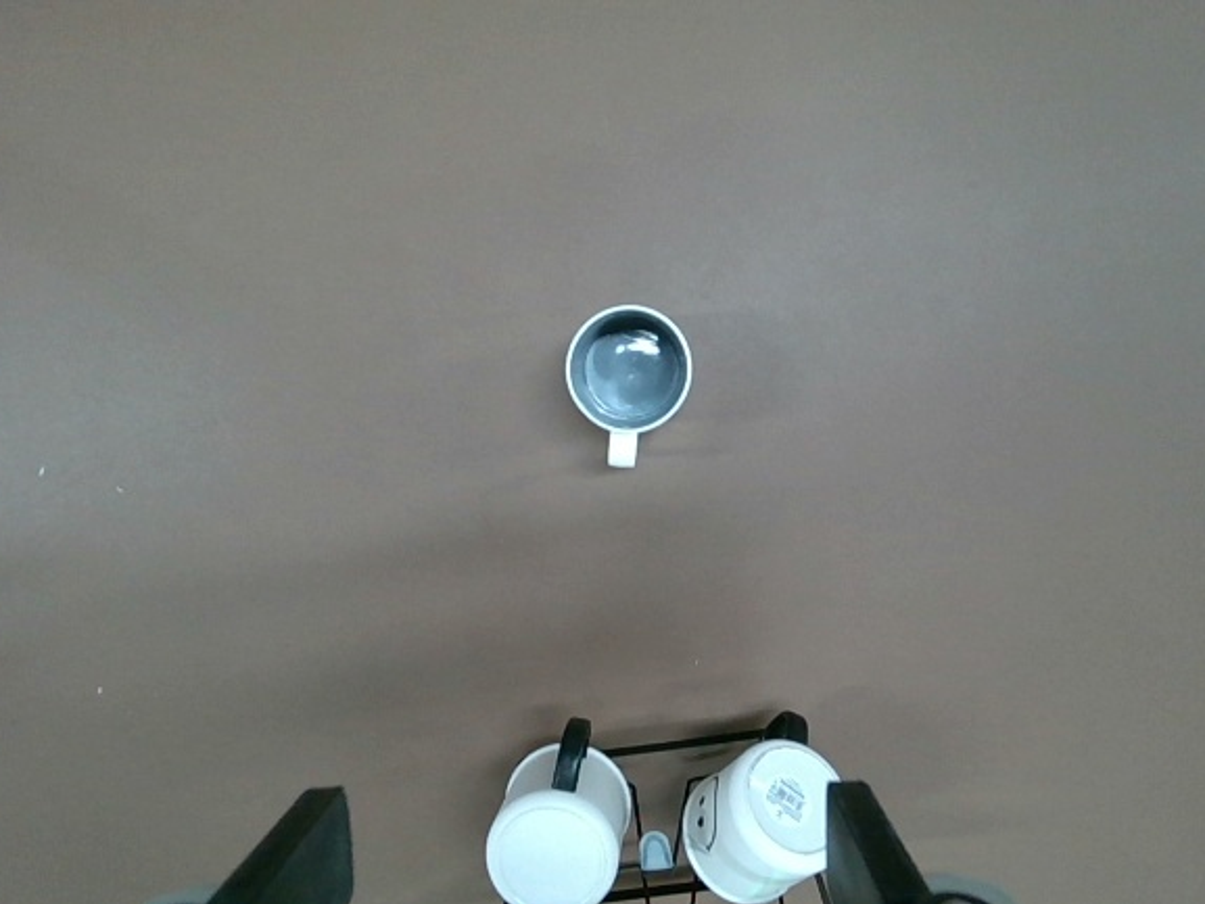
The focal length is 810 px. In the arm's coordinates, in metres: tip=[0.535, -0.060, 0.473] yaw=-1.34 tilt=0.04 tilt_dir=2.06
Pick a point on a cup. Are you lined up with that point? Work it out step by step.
Cup: pixel (629, 364)
Going straight down, the gripper lands at: (646, 505)
Offset right in the image ≈ -0.010 m
Offset up in the image ≈ 0.106 m
Image right, in the arm's axes = (cos(yaw), sin(yaw)) = (cos(-1.34), sin(-1.34)) = (0.229, -0.973)
Image up, in the arm's axes = (-sin(yaw), cos(yaw)) = (0.973, 0.229)
Move = offset right × image right + offset up × image up = -0.010 × (0.229, -0.973) + 0.106 × (0.973, 0.229) = (0.101, 0.034) m
New position = tip + move = (0.535, -0.060) + (0.101, 0.034) = (0.636, -0.026) m
Distance to move = √(0.101² + 0.034²) = 0.107 m
Lined up (within 0.02 m)? 0.107 ≥ 0.02, so no
